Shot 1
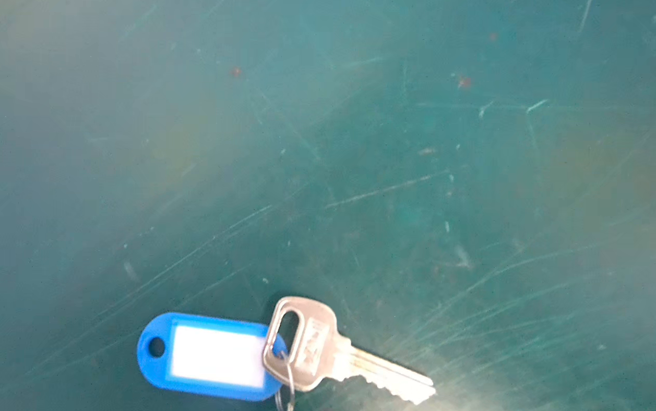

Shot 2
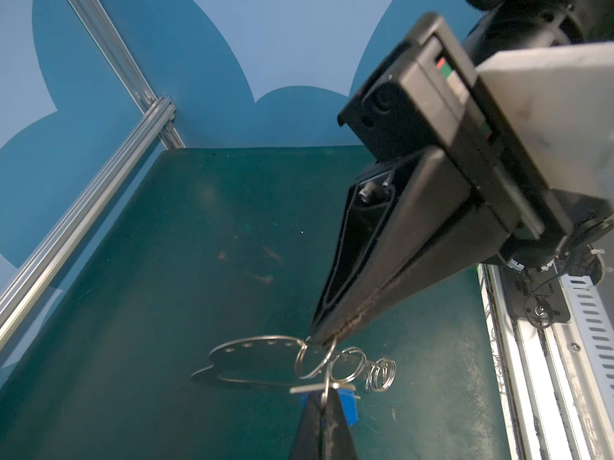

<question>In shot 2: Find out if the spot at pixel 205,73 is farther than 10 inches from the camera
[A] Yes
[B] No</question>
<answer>A</answer>
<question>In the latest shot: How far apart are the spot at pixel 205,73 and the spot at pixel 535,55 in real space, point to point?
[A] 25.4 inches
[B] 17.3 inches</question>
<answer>A</answer>
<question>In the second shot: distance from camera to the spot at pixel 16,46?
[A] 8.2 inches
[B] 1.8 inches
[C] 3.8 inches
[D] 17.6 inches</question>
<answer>D</answer>
